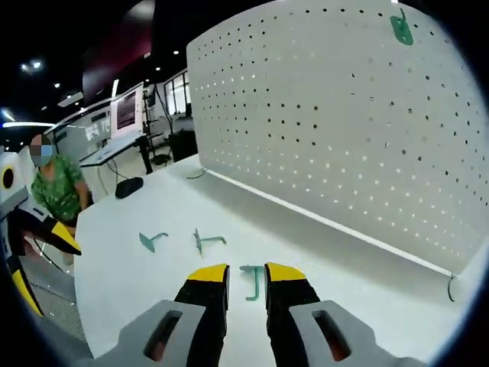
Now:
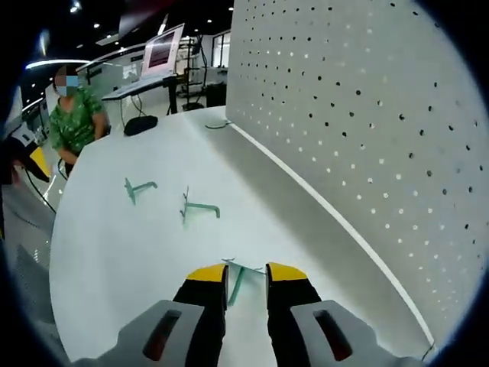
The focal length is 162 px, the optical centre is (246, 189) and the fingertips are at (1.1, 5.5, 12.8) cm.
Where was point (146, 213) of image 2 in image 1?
[167, 256]
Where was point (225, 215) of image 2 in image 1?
[230, 241]
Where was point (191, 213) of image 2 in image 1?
[205, 246]
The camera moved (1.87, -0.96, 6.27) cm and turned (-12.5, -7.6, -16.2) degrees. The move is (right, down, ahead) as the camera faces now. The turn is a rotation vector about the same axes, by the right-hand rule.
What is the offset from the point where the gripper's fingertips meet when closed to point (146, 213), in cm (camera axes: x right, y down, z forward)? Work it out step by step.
Same point in image 1: (167, 256)
Lens distortion: noticeable, but triangulation still works here
Corrected for the turn = (167, 256) rotated by (12.5, 7.6, 16.2) degrees = (186, 197)
Shift in x = 186 - 146 = 40 px
Pixels from centre = 186 - 246 = -60 px
Depth = (focal length · move right - pixels from centre · move ahead) / shift = (162 · 1.87 - (-60) · 6.27) / 40 = (302.94 - (-376.2)) / 40 = 679.14 / 40 = 17.0 cm
Right of the camera ≈ -12.4 cm
Down from the camera ≈ 3.0 cm
From the fingertips = (right, down, depth) - fingertips = (-12.4, 3.0, 17.0) - (1.1, 5.5, 12.8) = (-13.5, -2.5, 4.2) cm
Would the fingertips close on that exact spot? no
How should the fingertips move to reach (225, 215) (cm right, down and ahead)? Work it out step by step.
Same point in image 1: (230, 241)
Lens distortion: small
Corrected for the turn = (230, 241) rotated by (12.5, 7.6, 16.2) degrees = (243, 201)
Shift in x = 243 - 225 = 18 px
Pixels from centre = 243 - 246 = -3 px
Depth = (focal length · move right - pixels from centre · move ahead) / shift = (162 · 1.87 - (-3) · 6.27) / 18 = (302.94 - (-18.81)) / 18 = 321.75 / 18 = 17.9 cm
Right of the camera ≈ -2.5 cm
Down from the camera ≈ 2.9 cm
From the fingertips = (right, down, depth) - fingertips = (-2.5, 2.9, 17.9) - (1.1, 5.5, 12.8) = (-3.6, -2.6, 5.1) cm
Would the fingertips close on that exact spot? no
